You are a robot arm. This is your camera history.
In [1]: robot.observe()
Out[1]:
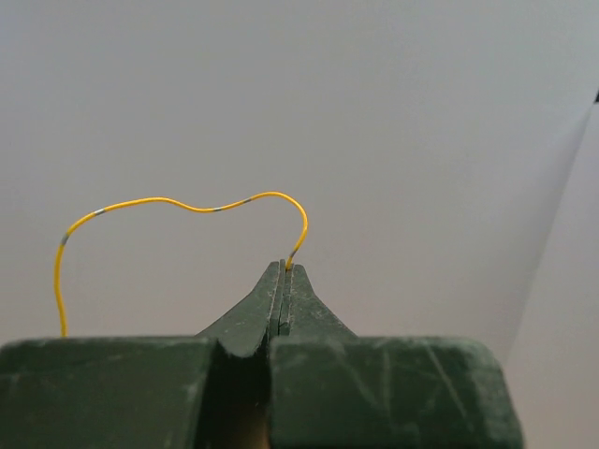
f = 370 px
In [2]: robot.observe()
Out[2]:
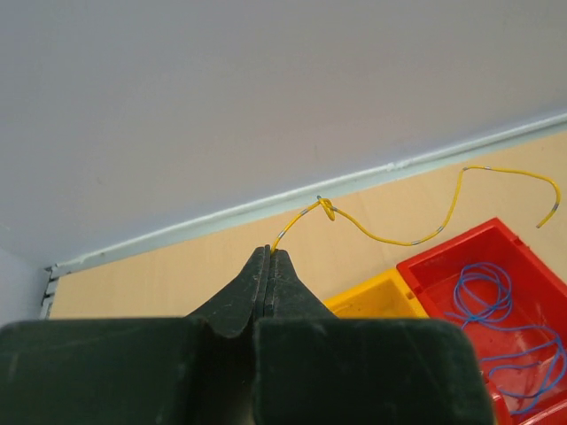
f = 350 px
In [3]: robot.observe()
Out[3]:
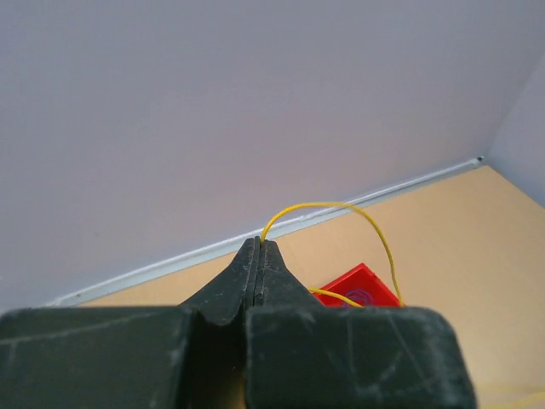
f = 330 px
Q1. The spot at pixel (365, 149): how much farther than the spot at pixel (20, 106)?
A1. Around 0.306 m deeper.

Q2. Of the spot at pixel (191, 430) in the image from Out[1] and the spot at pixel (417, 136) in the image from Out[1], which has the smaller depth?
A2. I'd say the spot at pixel (191, 430) in the image from Out[1].

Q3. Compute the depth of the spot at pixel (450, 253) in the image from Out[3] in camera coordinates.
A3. Depth: 0.703 m.

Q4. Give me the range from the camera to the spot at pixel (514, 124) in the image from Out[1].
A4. It's about 0.749 m away.

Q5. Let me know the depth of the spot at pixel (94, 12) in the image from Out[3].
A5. The camera is 0.360 m from the spot at pixel (94, 12) in the image from Out[3].

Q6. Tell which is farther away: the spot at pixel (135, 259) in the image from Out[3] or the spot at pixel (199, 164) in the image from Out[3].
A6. The spot at pixel (135, 259) in the image from Out[3] is further.

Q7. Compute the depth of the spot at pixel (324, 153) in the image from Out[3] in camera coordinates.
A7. It's roughly 0.668 m from the lens.

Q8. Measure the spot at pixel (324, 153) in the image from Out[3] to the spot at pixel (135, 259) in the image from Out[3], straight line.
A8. Best guess: 0.438 m.

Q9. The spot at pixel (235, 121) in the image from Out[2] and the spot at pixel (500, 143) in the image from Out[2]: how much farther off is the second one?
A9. Around 0.071 m deeper.

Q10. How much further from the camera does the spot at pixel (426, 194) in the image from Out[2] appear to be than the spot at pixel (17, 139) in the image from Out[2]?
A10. 0.082 m behind.

